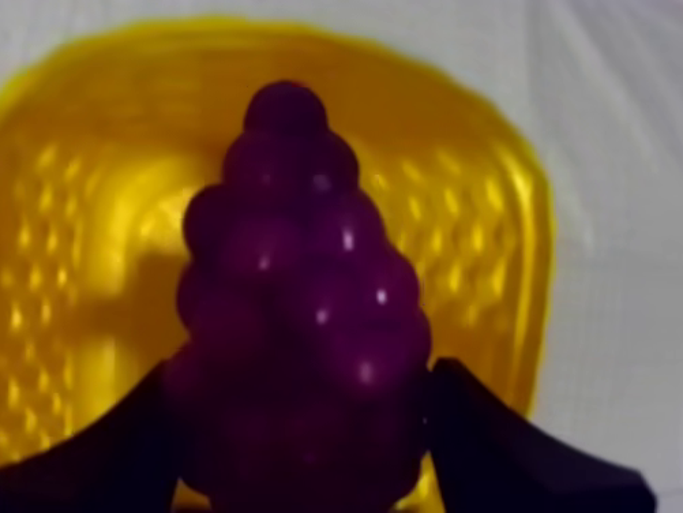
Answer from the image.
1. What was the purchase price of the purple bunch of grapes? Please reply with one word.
Unknown
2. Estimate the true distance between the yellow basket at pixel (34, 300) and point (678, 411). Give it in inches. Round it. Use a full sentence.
In the real scene, the yellow basket at pixel (34, 300) and point (678, 411) are separated by 15 inches, point to point.
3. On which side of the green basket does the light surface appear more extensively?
The basket is yellow rather than green, and the light surface appears more extensively on its right side.
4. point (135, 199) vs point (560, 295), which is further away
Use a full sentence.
Looking at point (135, 199) and point (560, 295), the one further back is point (560, 295).
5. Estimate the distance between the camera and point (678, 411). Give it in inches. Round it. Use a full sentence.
In camera coordinates, point (678, 411) has a depth of 12 inches.
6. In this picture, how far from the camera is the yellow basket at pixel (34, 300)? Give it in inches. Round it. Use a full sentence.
The camera sees the yellow basket at pixel (34, 300) at a depth of 6 inches.
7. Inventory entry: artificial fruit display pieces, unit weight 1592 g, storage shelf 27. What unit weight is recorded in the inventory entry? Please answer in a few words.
1592 g
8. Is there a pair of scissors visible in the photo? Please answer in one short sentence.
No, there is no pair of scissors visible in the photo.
